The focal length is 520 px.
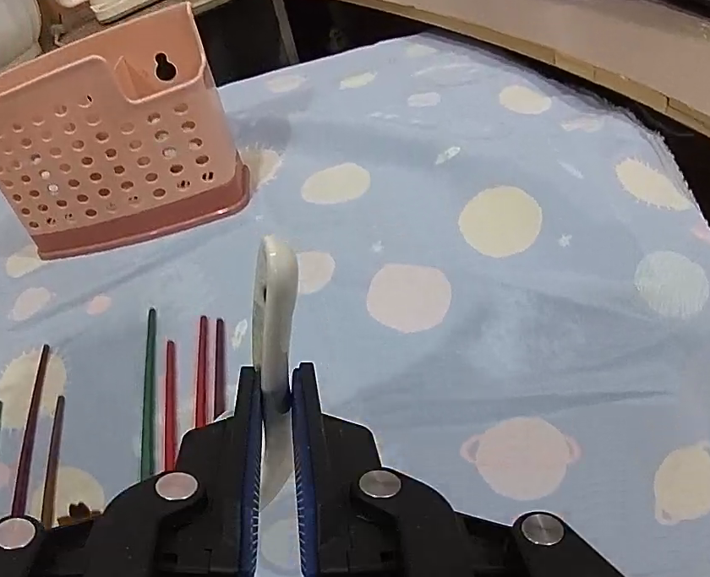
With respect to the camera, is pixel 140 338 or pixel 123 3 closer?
pixel 140 338

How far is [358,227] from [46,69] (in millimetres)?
262

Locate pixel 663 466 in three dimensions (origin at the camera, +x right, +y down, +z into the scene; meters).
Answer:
(0.141, 0.081, 0.197)

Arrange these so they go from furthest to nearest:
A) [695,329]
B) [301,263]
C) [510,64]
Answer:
[510,64], [301,263], [695,329]

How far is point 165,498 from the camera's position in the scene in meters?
0.069

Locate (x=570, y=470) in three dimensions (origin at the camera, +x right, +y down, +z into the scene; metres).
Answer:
(0.097, 0.080, 0.207)

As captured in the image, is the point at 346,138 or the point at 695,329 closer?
the point at 695,329

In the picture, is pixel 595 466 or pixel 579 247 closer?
pixel 595 466

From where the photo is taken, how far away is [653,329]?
0.802 feet

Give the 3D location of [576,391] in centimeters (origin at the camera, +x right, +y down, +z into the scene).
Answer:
(10.7, 5.0, 23.3)

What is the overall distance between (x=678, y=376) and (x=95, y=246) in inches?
15.61

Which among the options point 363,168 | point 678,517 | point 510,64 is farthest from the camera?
point 510,64

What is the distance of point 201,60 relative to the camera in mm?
319

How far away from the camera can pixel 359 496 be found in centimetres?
7.4

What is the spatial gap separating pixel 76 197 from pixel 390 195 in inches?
8.86

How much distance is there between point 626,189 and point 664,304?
10.3cm

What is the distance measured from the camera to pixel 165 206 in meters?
0.356

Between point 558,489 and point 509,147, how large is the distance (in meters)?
0.245

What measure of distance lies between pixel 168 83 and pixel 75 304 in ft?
0.575

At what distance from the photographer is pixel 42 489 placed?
233 mm

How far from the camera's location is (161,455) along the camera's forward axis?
0.796ft

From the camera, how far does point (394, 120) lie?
1.355ft

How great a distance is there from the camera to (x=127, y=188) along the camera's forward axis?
1.117 feet
